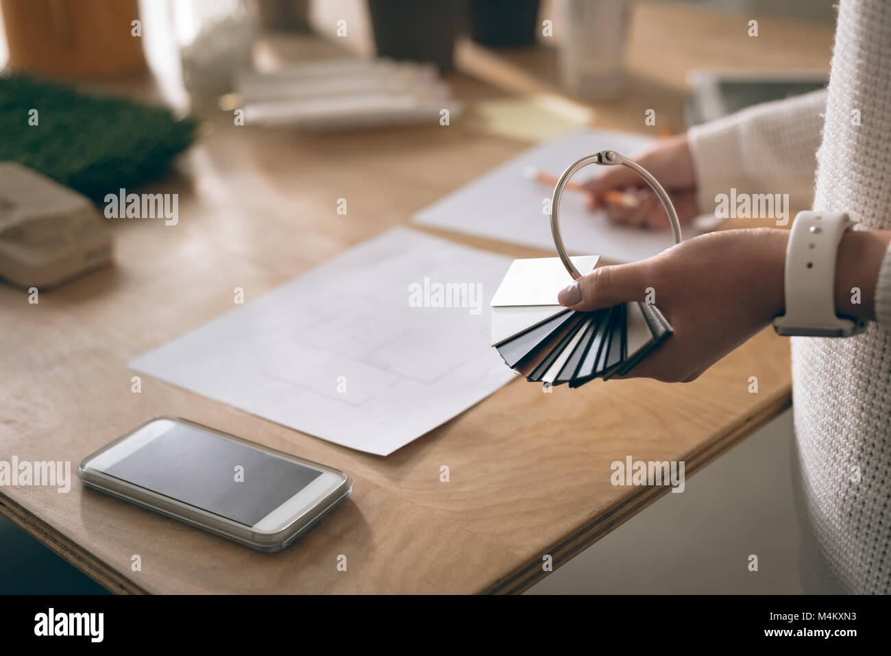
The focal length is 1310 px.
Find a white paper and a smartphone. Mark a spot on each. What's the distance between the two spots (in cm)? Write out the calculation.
White paper: at (352, 346), depth ≈ 94.5 cm
Smartphone: at (216, 481), depth ≈ 80.4 cm
Difference in the image plane ≈ 10.9 cm
Depth difference = 94.5 - 80.4 = 14.1 cm
Distance = √(difference in the image plane² + depth difference²) = √(10.9² + 14.1²) = 17.8 cm
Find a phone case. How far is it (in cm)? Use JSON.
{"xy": [208, 517], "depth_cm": 78.0}
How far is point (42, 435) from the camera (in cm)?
86.4
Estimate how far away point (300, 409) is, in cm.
88.2
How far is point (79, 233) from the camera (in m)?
1.034
